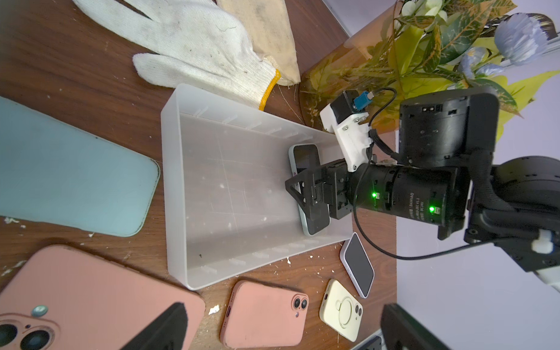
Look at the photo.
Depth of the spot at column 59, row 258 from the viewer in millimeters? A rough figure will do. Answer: 160 mm
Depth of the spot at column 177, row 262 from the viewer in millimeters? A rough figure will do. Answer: 191 mm
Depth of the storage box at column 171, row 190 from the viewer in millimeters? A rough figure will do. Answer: 199 mm
